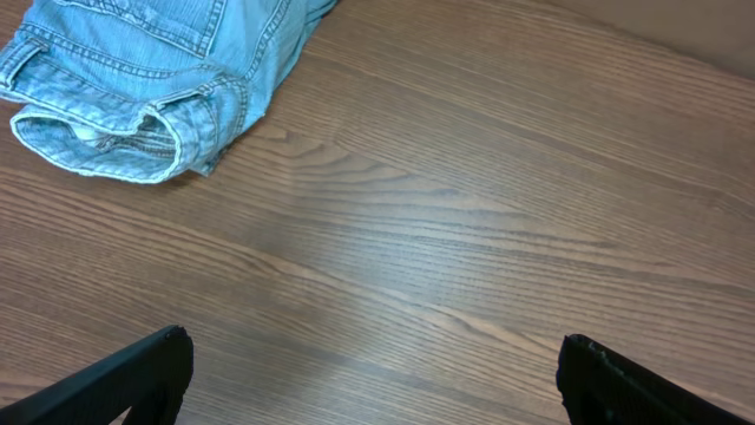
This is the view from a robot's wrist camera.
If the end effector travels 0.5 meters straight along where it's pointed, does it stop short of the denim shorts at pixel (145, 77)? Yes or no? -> No.
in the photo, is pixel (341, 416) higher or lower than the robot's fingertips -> In the photo, pixel (341, 416) appears lower than the robot's fingertips.
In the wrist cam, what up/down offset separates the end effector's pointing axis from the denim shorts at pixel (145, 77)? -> Approximately 0.032 meters up.
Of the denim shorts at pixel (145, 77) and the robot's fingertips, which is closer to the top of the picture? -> The denim shorts at pixel (145, 77) is closer to the top edge than the robot's fingertips.
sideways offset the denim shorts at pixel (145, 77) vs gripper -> Estimate: 0.207 meters left.
